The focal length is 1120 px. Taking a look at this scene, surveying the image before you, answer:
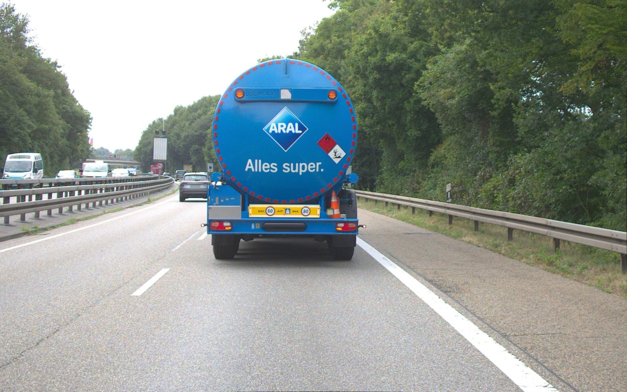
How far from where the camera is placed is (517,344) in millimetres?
10308

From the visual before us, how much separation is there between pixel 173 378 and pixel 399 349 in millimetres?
2332

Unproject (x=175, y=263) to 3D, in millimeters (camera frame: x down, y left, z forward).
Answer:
(1177, 2261, 18674)

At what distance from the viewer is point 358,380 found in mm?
8387

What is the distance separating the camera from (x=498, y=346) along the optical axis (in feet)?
32.9

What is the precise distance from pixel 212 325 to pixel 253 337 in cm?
87

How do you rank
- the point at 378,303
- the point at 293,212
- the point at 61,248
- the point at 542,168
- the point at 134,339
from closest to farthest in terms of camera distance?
the point at 134,339 → the point at 378,303 → the point at 293,212 → the point at 61,248 → the point at 542,168

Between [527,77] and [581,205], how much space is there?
553 cm

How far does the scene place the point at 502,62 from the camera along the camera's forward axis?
36.2 m

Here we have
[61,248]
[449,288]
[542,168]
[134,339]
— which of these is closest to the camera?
[134,339]

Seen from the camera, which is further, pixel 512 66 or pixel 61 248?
pixel 512 66

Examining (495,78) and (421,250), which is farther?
(495,78)

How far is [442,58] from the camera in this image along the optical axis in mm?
48883

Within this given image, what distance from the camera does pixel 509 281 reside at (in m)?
16.0

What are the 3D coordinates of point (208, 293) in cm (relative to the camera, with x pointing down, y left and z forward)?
(127, 129, 1400)

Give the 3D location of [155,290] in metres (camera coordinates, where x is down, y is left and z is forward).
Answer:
(1.25, 2.01, 14.38)

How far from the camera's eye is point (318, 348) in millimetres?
9924

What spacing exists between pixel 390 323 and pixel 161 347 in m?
2.79

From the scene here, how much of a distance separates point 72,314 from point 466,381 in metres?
5.21

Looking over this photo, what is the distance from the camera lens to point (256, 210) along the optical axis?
17.0m

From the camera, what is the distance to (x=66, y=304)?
1279 centimetres

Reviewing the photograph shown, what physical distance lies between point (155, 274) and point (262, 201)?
2.51 metres

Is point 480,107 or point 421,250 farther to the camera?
point 480,107
